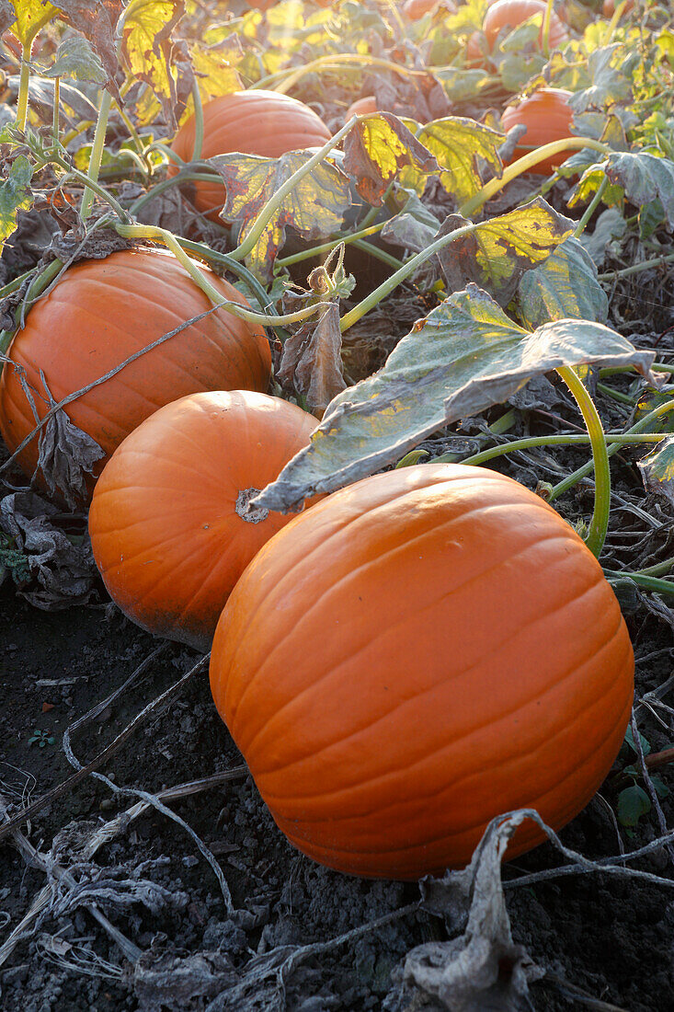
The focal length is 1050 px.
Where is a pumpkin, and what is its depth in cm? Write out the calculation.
Position in the image: (423, 671)
Edge pixels: (250, 768), (599, 570)
Size in the image = sqrt((599 - 250)^2 + (768 - 570)^2) = 401 px
True size ≈ 29.5 cm
Depth = focal length * true size / size in the image = 1050 * 29.5 / 401 = 77.2 cm
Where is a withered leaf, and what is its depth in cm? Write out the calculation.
Position in the image: (295, 208)
Edge pixels: (227, 194), (348, 206)
Size in the image = sqrt((348 - 227)^2 + (206 - 194)^2) = 122 px
True size ≈ 13.9 cm
Depth = focal length * true size / size in the image = 1050 * 13.9 / 122 = 119.6 cm
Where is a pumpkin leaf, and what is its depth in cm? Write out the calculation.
Position in the image: (438, 387)
Edge pixels: (255, 503), (601, 324)
Size in the image = sqrt((601 - 255)^2 + (503 - 324)^2) = 390 px
True size ≈ 27.4 cm
Depth = focal length * true size / size in the image = 1050 * 27.4 / 390 = 73.8 cm
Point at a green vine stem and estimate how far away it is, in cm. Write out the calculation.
Position in the image: (205, 282)
Edge pixels: (117, 224), (307, 319)
Size in the image = sqrt((307 - 117)^2 + (319 - 224)^2) = 212 px
True size ≈ 22.4 cm
Depth = focal length * true size / size in the image = 1050 * 22.4 / 212 = 110.9 cm
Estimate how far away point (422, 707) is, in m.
0.75
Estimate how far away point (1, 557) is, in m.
1.13
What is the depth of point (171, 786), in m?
0.94
